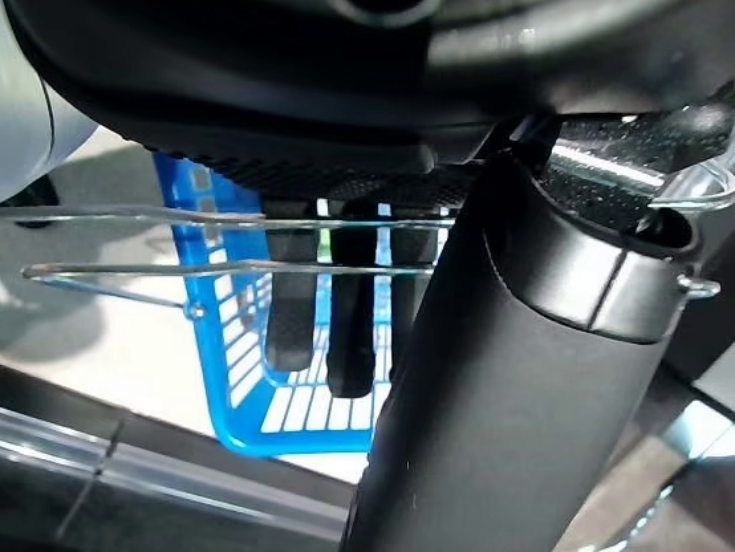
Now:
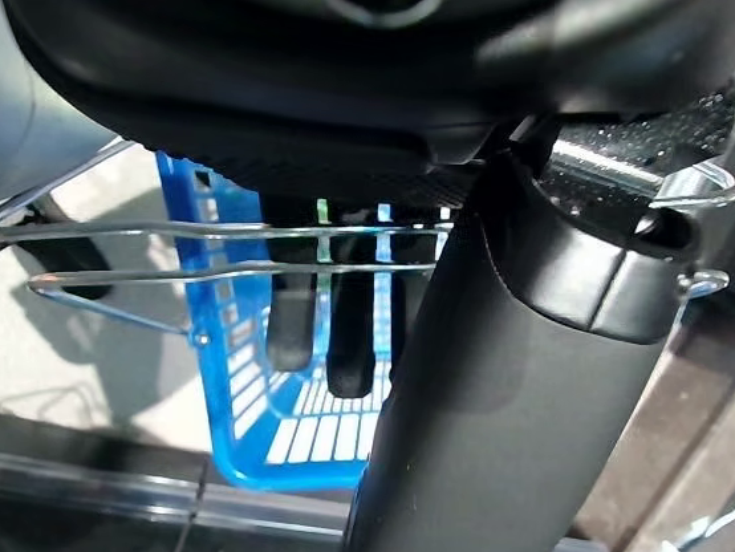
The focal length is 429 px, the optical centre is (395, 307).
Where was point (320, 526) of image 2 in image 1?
[229, 502]
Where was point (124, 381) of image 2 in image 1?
[49, 321]
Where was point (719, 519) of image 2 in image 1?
[602, 550]
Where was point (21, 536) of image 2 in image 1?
out of view
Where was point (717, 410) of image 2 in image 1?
[622, 455]
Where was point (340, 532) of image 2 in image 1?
[247, 510]
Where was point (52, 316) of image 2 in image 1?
out of view
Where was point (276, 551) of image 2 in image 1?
[179, 519]
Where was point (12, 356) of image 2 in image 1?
out of view
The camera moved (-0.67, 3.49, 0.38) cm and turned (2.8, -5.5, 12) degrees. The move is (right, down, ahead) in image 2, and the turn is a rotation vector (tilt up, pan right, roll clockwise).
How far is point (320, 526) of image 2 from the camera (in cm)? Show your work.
Match in image 1: (229, 502)
Lens distortion: small
With the camera's turn undone = (229, 502) rotated by (-2.8, 5.5, -12) degrees = (317, 548)
Shift in y = 548 - 526 = 22 px
Pixels from centre = 548 - 307 = 241 px
Depth = (focal length · move down - pixels from centre · move ahead) / shift = (429 · 3.49 - 241 · 0.38) / 22 = (1497.21 - 91.58) / 22 = 1405.63 / 22 = 63.9 cm
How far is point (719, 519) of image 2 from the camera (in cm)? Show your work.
Match in image 1: (602, 550)
Lens distortion: small
With the camera's turn undone = (602, 550) rotated by (-2.8, 5.5, -12) degrees = (716, 536)
Shift in y = 536 - 519 = 17 px
Pixels from centre = 536 - 307 = 229 px
Depth = (focal length · move down - pixels from centre · move ahead) / shift = (429 · 3.49 - 229 · 0.38) / 17 = (1497.21 - 87.02) / 17 = 1410.19 / 17 = 83.0 cm
